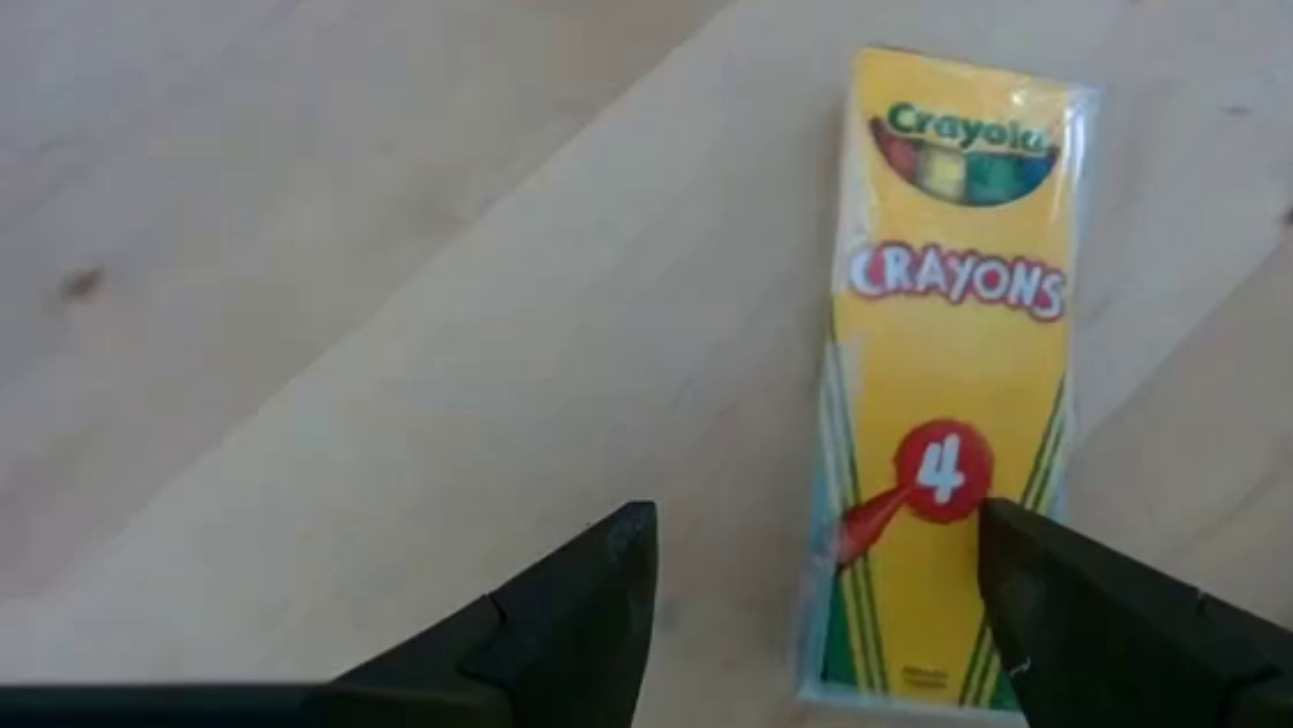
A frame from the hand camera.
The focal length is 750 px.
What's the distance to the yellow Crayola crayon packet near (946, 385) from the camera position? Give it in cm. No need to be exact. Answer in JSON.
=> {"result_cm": 11}
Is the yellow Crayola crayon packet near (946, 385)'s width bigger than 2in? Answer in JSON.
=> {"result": false}
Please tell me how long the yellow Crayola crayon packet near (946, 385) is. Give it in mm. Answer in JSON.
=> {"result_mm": 95}
